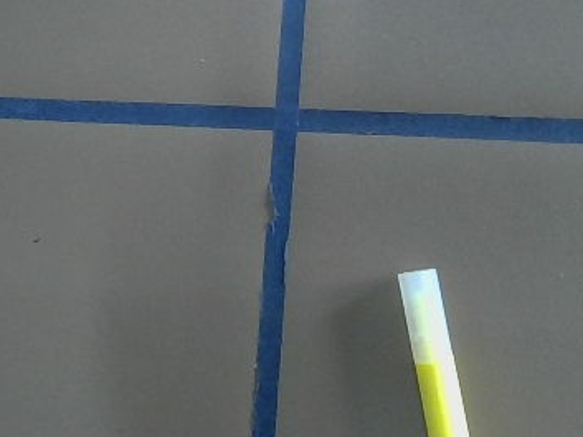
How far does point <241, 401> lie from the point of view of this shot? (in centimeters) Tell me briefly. Point <241, 401> is at a depth of 32.6 centimeters.
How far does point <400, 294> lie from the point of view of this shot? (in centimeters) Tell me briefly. Point <400, 294> is at a depth of 32.1 centimeters.
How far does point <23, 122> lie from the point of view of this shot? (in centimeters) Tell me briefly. Point <23, 122> is at a depth of 34.2 centimeters.
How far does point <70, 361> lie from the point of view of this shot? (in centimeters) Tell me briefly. Point <70, 361> is at a depth of 33.5 centimeters.
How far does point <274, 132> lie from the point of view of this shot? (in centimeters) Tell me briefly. Point <274, 132> is at a depth of 32.9 centimeters.
